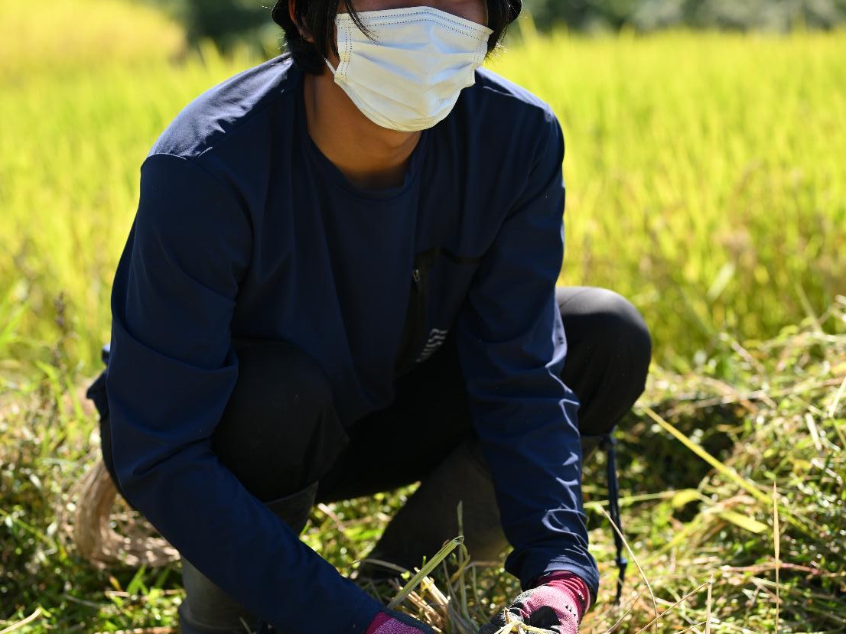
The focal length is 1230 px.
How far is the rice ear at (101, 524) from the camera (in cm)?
216.4
